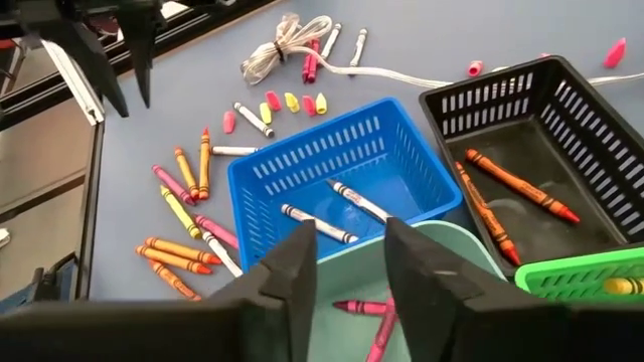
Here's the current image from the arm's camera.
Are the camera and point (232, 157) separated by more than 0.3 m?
Yes.
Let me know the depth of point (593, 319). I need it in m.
Approx. 0.035 m.
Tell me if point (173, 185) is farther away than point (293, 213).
Yes.
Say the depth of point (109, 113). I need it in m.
Approx. 0.483 m.
